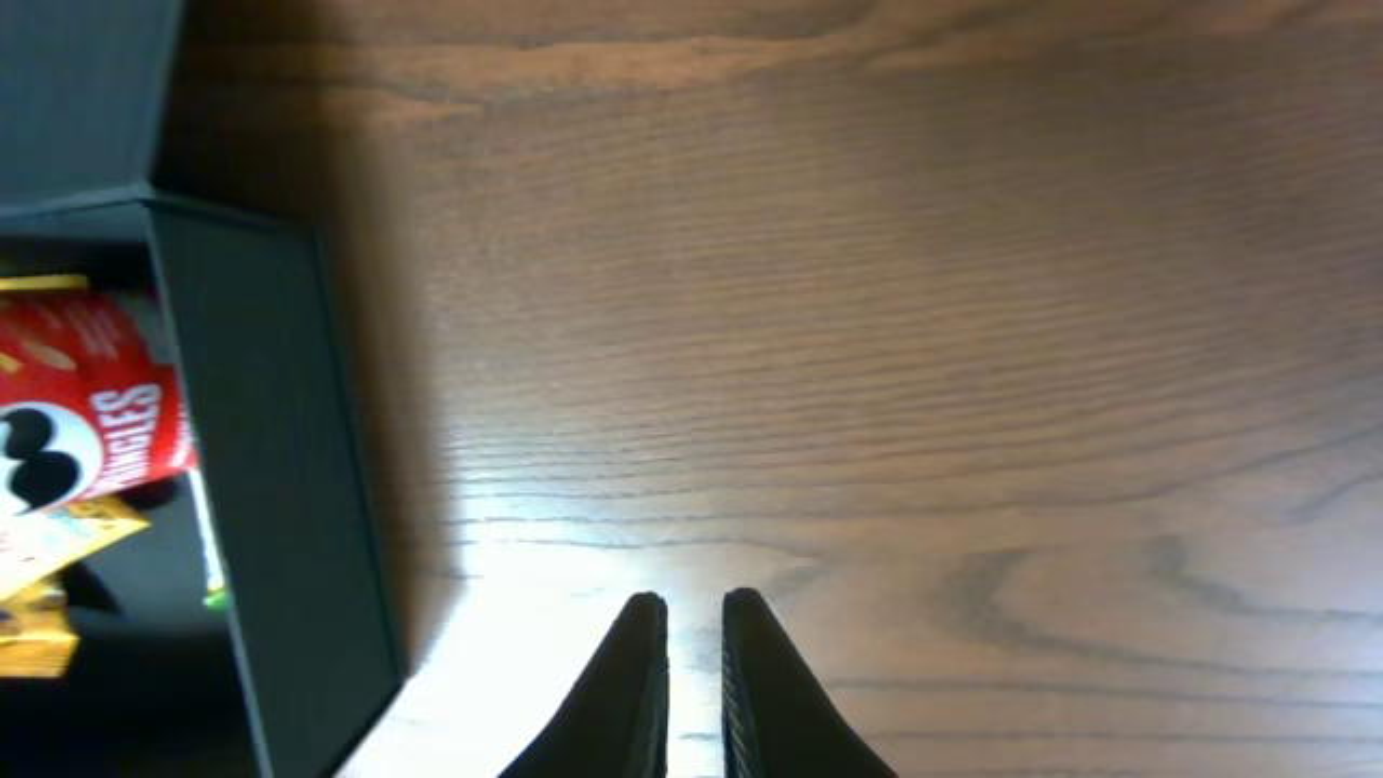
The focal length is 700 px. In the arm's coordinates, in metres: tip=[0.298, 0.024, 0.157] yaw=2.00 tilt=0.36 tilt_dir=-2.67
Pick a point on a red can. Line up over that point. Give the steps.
Red can: pixel (94, 409)
Spot straight below the gripper: (692, 447)
Gap right in the image: about -0.174 m
Gap up in the image: about 0.018 m
Image right, in the arm's axes = (cos(yaw), sin(yaw)) = (cos(2.00), sin(2.00)) = (-0.416, 0.909)
Image up, in the arm's axes = (-sin(yaw), cos(yaw)) = (-0.909, -0.416)
Move = gap right * image right + gap up * image up = -0.174 * (-0.416, 0.909) + 0.018 * (-0.909, -0.416) = (0.056, -0.166) m
Target = tip + move = (0.298, 0.024) + (0.056, -0.166) = (0.354, -0.142) m
Length of the move = sqrt(0.056^2 + (-0.166)^2) = 0.175 m
Already lined up (within 0.02 m)? 0.175 >= 0.02, so no
